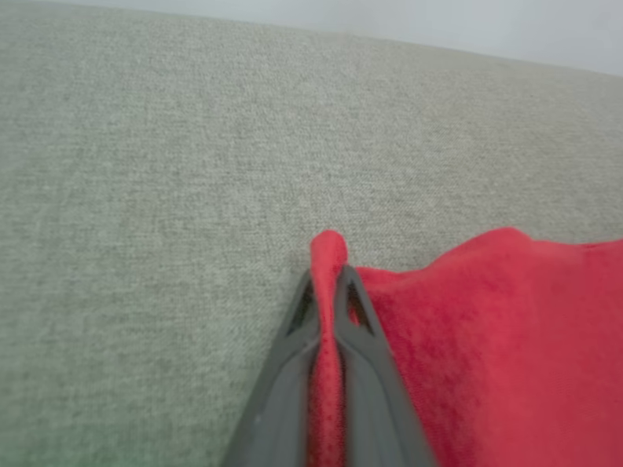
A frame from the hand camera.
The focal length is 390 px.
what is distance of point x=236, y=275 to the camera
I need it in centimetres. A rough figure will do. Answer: 9
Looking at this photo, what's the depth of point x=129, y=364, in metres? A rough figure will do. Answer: 0.08
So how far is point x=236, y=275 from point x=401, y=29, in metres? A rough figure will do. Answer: 0.35
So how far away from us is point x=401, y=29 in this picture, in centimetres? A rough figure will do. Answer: 36
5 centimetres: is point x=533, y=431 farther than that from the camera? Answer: Yes.
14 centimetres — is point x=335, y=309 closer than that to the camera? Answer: Yes.
